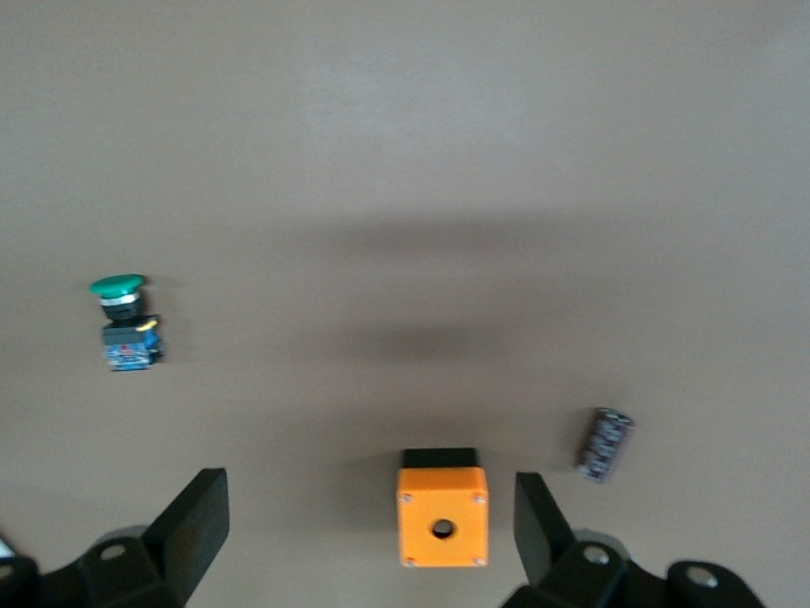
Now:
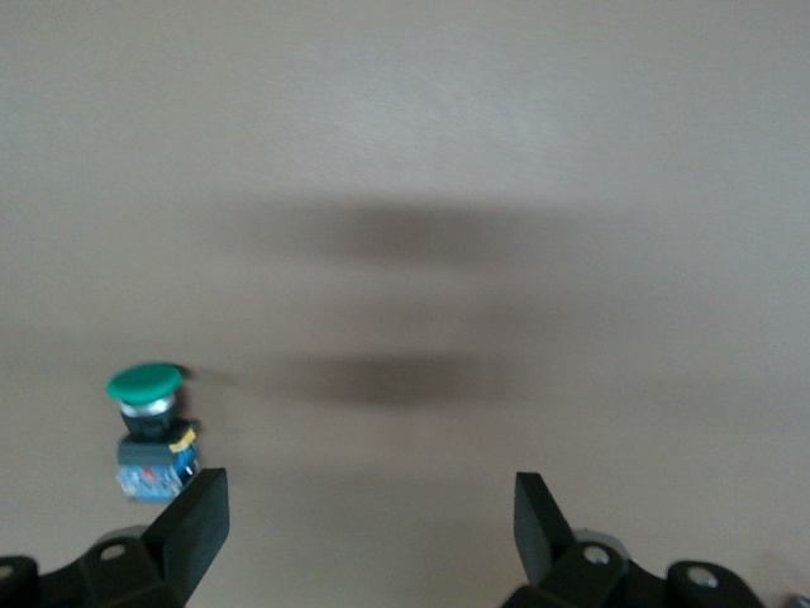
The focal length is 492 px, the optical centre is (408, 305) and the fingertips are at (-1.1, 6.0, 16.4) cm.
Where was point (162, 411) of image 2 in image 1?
[129, 302]
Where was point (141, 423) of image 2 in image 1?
[115, 311]
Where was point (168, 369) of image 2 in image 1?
[134, 276]
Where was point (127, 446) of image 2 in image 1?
[107, 330]
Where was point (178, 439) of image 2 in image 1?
[143, 323]
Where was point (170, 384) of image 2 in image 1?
[134, 284]
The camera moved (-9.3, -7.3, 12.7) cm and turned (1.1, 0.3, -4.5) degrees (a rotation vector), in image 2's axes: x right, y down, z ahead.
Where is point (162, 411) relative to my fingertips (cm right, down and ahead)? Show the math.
In image 1: (129, 302)
Lens distortion: small
Without the rotation = (129, 302) rotated by (-1.1, -0.3, 4.5) degrees = (126, 289)
Shift in y = 289 - 411 = -122 px
Pixels from centre = 289 - 305 = -16 px
Depth = (focal length * move down - pixels from centre * move ahead) / shift = (492 * (-7.3) - (-16) * 12.7) / (-122) = (-3591.6 - (-203.2)) / (-122) = -3388.4 / (-122) = 27.8 cm
Right of the camera = (x - centre x) * depth / focal length = (162 - 408) * 27.8 / 492 = -13.9 cm
Down from the camera = (y - centre y) * depth / focal length = (411 - 305) * 27.8 / 492 = 6.0 cm
From the fingertips = (right, down, depth) - fingertips = (-13.9, 6.0, 27.8) - (-1.1, 6.0, 16.4) = (-12.8, 0.0, 11.4) cm
Between the fingers? no
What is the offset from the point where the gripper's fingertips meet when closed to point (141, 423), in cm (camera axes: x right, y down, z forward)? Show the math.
In image 1: (115, 311)
Lens distortion: small
Without the rotation = (115, 311) rotated by (-1.1, -0.3, 4.5) degrees = (112, 297)
Shift in y = 297 - 423 = -126 px
Pixels from centre = 297 - 305 = -8 px
Depth = (focal length * move down - pixels from centre * move ahead) / shift = (492 * (-7.3) - (-8) * 12.7) / (-126) = (-3591.6 - (-101.6)) / (-126) = -3490 / (-126) = 27.7 cm
Right of the camera ≈ -15.2 cm
Down from the camera ≈ 6.7 cm
From the fingertips = (right, down, depth) - fingertips = (-15.2, 6.7, 27.7) - (-1.1, 6.0, 16.4) = (-14.1, 0.7, 11.3) cm
Between the fingers? no
